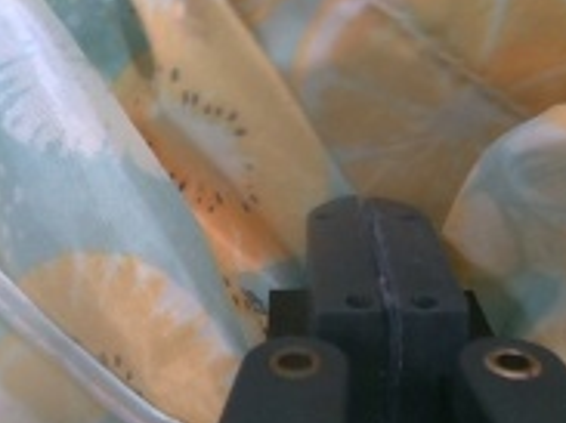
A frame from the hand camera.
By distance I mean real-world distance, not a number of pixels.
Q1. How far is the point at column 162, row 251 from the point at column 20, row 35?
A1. About 3.3cm

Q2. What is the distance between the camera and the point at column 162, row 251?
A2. About 8.3cm

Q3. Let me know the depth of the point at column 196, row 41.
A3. About 9.4cm

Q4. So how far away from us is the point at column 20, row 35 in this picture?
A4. About 8.5cm

